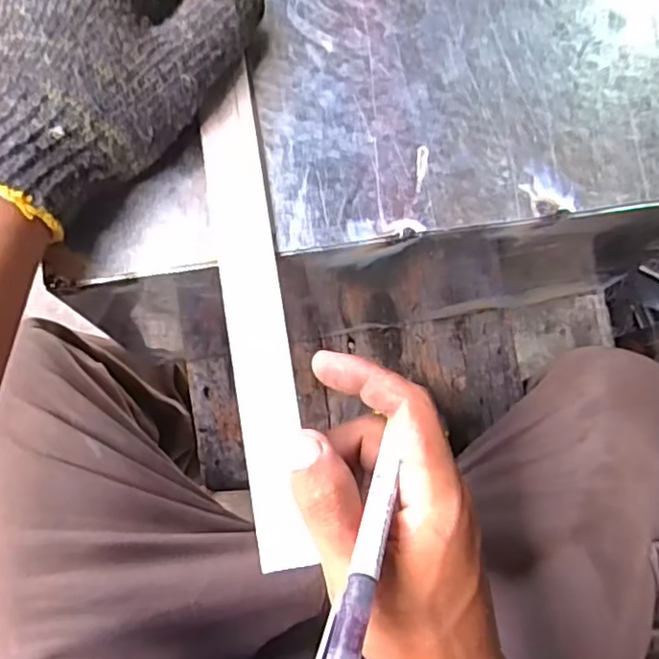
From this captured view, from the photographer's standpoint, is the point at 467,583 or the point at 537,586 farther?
the point at 537,586

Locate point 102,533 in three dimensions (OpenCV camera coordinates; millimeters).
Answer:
(-134, 122, 354)

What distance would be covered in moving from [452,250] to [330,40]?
20.9cm

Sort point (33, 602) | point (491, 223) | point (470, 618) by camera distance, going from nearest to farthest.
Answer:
point (470, 618) → point (491, 223) → point (33, 602)

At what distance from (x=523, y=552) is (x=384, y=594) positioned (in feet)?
0.598

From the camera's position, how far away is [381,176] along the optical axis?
0.301m

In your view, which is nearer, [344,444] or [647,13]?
[344,444]

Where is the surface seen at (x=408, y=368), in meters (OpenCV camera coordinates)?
(0.061, 0.032, 0.467)

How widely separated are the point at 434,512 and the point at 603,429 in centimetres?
20.1

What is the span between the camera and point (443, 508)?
23.8 centimetres

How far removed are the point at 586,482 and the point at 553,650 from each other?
0.107 m

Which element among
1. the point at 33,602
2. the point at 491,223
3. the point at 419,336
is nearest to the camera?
the point at 491,223

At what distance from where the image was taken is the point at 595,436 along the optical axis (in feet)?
1.267

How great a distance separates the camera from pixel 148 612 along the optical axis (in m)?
0.344

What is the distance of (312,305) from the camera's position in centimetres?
47.6

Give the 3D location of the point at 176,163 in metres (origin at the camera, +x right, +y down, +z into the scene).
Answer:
(-0.070, -0.074, 0.298)

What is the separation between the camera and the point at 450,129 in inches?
12.10

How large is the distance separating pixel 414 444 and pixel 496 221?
0.383 feet

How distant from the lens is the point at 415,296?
47.9 centimetres

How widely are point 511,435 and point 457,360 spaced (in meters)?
0.082

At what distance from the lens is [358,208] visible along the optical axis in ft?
0.973

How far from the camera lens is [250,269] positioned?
0.931ft

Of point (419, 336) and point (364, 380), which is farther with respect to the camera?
point (419, 336)
